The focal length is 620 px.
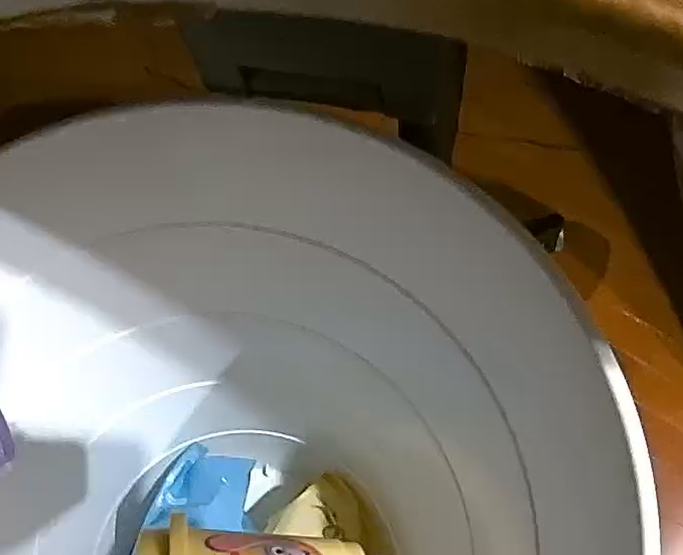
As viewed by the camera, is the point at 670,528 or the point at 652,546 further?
the point at 670,528

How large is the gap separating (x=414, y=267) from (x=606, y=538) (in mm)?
102

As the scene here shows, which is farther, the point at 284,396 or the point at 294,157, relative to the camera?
the point at 284,396

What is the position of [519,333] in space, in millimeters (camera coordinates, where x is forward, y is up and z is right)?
(170, -14, 50)

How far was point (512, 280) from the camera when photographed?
0.543ft

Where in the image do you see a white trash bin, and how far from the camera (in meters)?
(492,379), 0.190 meters

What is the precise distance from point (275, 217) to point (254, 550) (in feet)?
0.450

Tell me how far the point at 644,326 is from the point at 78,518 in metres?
0.910

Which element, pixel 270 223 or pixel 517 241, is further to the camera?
pixel 270 223

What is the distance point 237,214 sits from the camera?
222 millimetres

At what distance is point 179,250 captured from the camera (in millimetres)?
239

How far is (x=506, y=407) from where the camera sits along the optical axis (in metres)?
0.187

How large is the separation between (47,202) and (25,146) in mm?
25

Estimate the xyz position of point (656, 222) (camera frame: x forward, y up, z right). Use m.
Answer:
(1.033, 0.129, 0.573)

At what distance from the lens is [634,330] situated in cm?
93.0

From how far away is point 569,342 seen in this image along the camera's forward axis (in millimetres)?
150

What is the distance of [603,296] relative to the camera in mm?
960

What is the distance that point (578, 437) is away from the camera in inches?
5.88
